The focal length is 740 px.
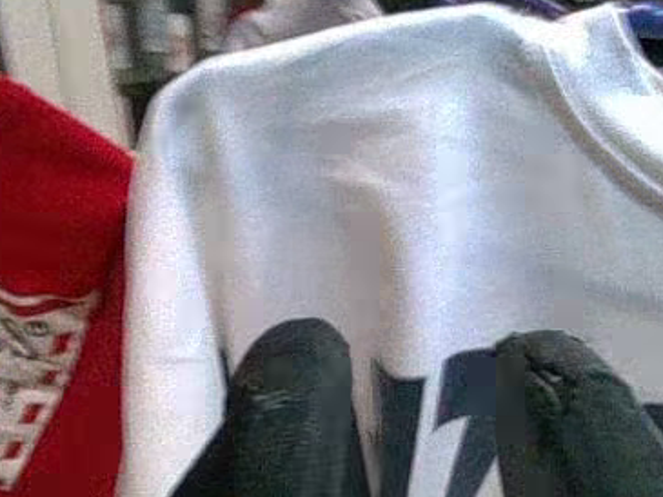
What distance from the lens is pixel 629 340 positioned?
240 millimetres

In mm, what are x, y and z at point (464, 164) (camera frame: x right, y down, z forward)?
(41, -26, 230)

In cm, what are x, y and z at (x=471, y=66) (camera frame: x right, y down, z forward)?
(4.1, -5.4, 22.0)

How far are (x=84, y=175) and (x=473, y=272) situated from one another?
0.235 metres

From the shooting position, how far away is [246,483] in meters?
0.066

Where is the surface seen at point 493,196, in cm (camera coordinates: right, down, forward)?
(5.1, -1.6, 23.3)

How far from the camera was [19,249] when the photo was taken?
425 mm

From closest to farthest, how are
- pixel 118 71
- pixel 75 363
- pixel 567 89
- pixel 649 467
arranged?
pixel 649 467
pixel 567 89
pixel 75 363
pixel 118 71

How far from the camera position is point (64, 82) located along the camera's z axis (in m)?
0.956

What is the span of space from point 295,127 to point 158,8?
2.858 ft

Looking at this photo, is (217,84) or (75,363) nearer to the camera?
(217,84)

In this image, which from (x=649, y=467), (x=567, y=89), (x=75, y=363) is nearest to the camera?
(x=649, y=467)

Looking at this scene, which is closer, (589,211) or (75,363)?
(589,211)

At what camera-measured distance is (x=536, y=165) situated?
0.228m

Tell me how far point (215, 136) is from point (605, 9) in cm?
12.6

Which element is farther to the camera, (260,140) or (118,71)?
(118,71)

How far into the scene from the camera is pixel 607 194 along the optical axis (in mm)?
226

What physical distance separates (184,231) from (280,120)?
0.167ft

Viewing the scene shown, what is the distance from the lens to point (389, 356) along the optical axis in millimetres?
242

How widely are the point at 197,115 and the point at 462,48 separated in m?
0.088

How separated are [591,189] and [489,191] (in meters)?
0.031

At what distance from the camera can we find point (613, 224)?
0.229 meters

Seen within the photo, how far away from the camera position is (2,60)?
0.929 m
